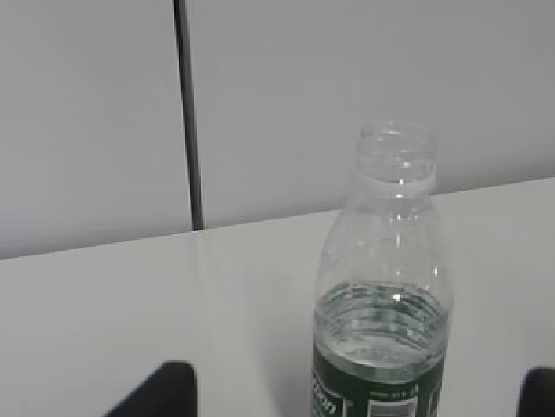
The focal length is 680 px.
Tell me the sideways distance I'd have to cover to line up with the bottle. [millimeters] Count right as positive. 8
Along the direction of approach, how far does the bottle lie ahead of the tips, in millimeters? 137
